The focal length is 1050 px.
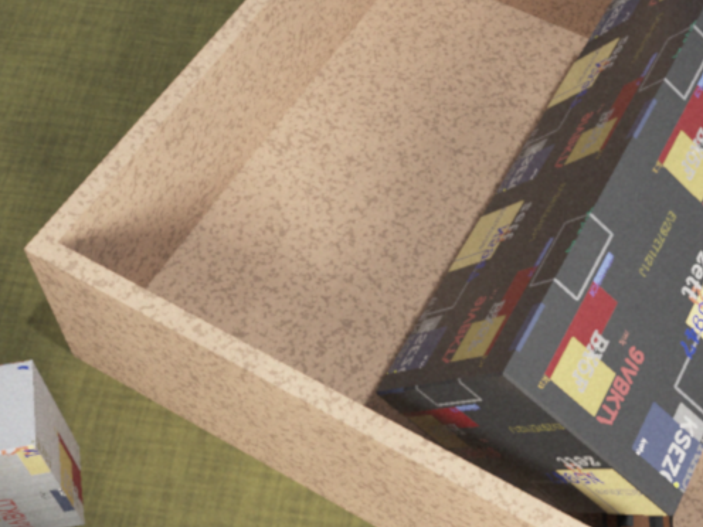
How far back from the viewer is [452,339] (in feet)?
1.059

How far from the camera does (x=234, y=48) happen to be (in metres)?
0.396

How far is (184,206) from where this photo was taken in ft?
1.368

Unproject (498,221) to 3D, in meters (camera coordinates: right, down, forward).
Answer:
(0.050, -0.014, 0.360)

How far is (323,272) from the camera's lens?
42.3 centimetres

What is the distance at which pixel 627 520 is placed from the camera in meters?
0.348

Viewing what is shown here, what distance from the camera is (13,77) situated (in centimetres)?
48.0

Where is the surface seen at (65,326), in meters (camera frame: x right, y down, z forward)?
(-0.103, 0.023, 0.382)

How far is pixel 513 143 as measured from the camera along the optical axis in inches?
18.11

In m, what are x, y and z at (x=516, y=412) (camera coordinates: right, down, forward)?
(0.047, 0.042, 0.296)

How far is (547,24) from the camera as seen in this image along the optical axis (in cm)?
49.8

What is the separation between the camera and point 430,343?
335 millimetres
